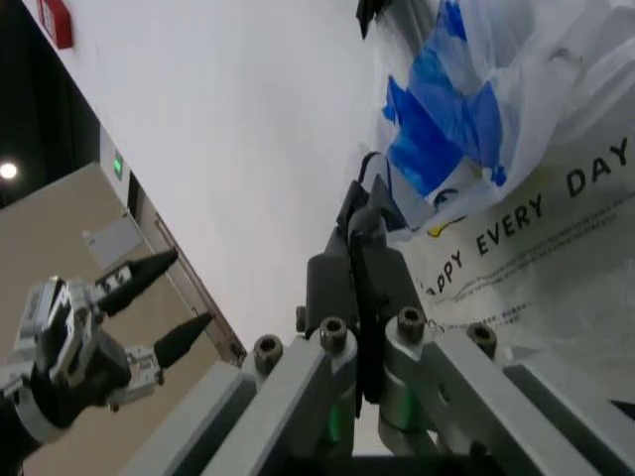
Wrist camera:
The camera sees the point at (214,240) at a depth of 836 millimeters.
For the point at (128,140) versus the point at (156,303), the deeper object is the point at (156,303).
In this image, the depth of the point at (401,56) is roughly 384 millimeters.
